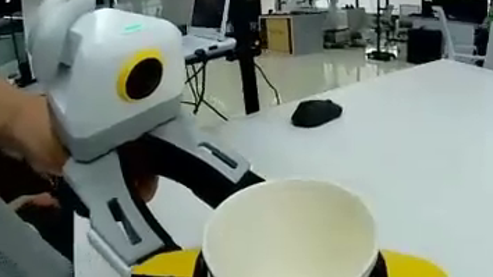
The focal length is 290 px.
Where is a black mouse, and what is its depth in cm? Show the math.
Pixel: (312, 112)
Opposite edges: (294, 114), (340, 114)
Span in pixels = 340 - 294 = 46 px
Physical span ~ 8.8 cm
Depth = focal length * physical span / span in pixels = 290 * 8.8 / 46 = 55.5 cm
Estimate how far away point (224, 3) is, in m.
0.471
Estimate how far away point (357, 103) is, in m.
0.626
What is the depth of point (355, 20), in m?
5.090
